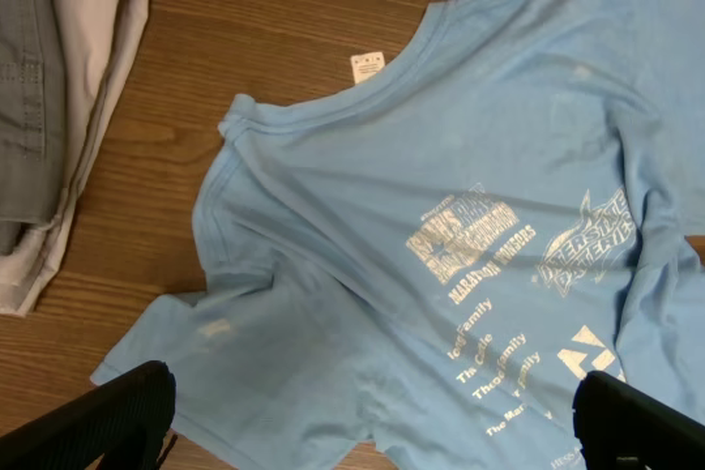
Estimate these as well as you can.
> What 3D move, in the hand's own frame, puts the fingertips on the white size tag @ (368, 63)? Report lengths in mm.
left: 7 mm, then up: 48 mm, then forward: 292 mm
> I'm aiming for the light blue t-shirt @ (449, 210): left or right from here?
right
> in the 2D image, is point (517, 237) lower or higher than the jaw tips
higher
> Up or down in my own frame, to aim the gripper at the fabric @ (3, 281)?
down
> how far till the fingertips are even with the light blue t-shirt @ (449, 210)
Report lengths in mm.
approximately 249 mm
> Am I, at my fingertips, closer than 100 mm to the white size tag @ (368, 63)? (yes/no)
no
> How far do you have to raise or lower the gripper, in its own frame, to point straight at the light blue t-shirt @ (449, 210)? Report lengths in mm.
down: 61 mm
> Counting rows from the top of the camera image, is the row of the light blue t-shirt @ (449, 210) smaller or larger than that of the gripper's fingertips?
smaller
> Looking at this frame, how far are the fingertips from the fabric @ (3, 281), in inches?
approximately 11.9 in
